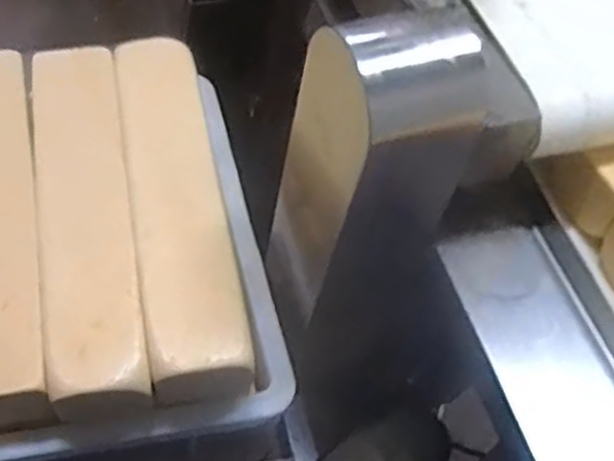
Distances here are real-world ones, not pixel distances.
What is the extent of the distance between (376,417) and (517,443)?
311 mm

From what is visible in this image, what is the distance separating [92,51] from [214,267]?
10.75 inches

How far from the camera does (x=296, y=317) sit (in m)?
0.596

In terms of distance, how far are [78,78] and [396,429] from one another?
1.579ft

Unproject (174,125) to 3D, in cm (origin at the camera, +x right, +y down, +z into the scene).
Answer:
(-12.1, -9.4, 63.0)

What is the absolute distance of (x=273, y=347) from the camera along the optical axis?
599 mm

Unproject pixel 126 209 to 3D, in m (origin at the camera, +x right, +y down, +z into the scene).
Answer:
(-0.152, -0.017, 0.576)

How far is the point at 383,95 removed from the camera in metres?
0.425

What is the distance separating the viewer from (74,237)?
1.821ft

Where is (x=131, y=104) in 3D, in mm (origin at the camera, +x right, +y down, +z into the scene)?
(-165, -117, 645)

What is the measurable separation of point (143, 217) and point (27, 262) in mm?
101

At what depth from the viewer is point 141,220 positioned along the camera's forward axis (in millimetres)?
570

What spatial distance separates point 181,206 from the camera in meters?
0.581

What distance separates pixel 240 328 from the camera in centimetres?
53.2

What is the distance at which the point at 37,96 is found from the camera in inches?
24.79

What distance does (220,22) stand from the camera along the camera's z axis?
2.950 feet

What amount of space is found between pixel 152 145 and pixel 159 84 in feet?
0.242

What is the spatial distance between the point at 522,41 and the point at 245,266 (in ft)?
0.897
